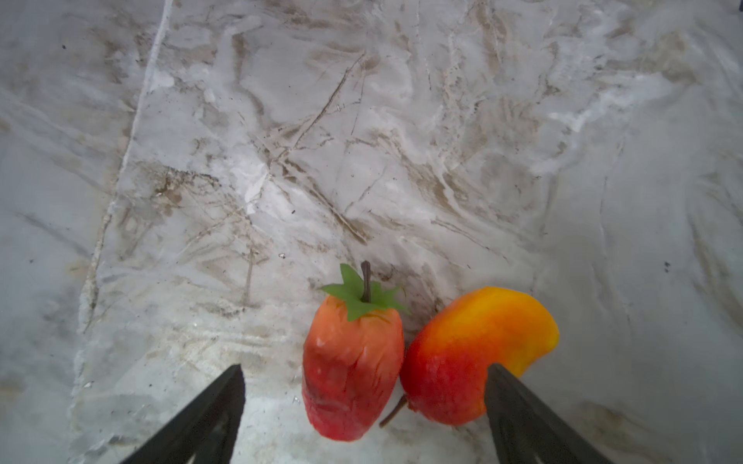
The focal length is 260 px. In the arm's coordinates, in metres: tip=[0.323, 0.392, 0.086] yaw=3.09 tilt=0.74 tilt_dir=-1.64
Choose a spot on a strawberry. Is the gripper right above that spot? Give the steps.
Strawberry: at (353, 362)
Where the gripper would land: (363, 365)
Gap right in the image ≈ -0.005 m
Gap up in the image ≈ 0.002 m
Image right, in the arm's axes = (cos(yaw), sin(yaw)) = (cos(3.09), sin(3.09)) = (-0.999, 0.052)
Image up, in the arm's axes = (-sin(yaw), cos(yaw)) = (-0.052, -0.999)
Move = gap right * image right + gap up * image up = -0.005 * (-0.999, 0.052) + 0.002 * (-0.052, -0.999) = (0.005, -0.002) m
Goal = tip + move = (0.323, 0.392) + (0.005, -0.002) = (0.328, 0.390) m
Length of the move = sqrt(0.005^2 + (-0.002)^2) = 0.005 m
Lined up (within 0.02 m)? 0.005 < 0.02, so yes
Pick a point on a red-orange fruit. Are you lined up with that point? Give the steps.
Red-orange fruit: at (474, 345)
Where the gripper would land: (363, 365)
Gap right in the image ≈ 0.052 m
Gap up in the image ≈ 0.007 m
Image right, in the arm's axes = (cos(yaw), sin(yaw)) = (cos(3.09), sin(3.09)) = (-0.999, 0.052)
Image up, in the arm's axes = (-sin(yaw), cos(yaw)) = (-0.052, -0.999)
Move = gap right * image right + gap up * image up = 0.052 * (-0.999, 0.052) + 0.007 * (-0.052, -0.999) = (-0.052, -0.004) m
Goal = tip + move = (0.323, 0.392) + (-0.052, -0.004) = (0.271, 0.388) m
Length of the move = sqrt((-0.052)^2 + (-0.004)^2) = 0.052 m
Lined up (within 0.02 m)? 0.052 >= 0.02, so no
